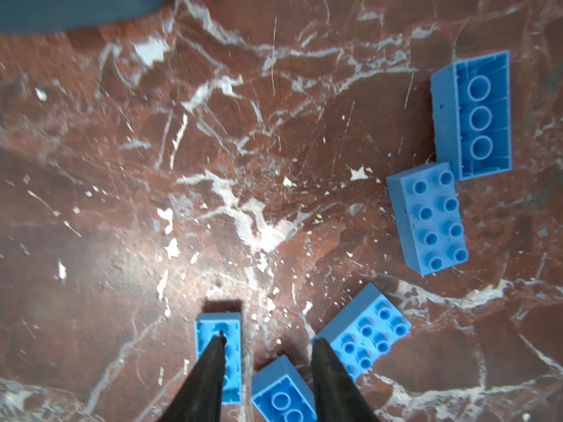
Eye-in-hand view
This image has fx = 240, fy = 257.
| depth at the marble floor at pixel (119,182) (inches) | 6.2 |
| the loose blue legos at pixel (427,219) depth value (inches) | 6.1 |
| camera range to the point at (426,227) (inches) | 6.3 |
| depth reading for the point at (450,37) (inches) | 6.4 |
| the point at (352,323) camera depth (inches) | 6.5 |
| the point at (73,216) distance from lens (inches) | 6.2 |
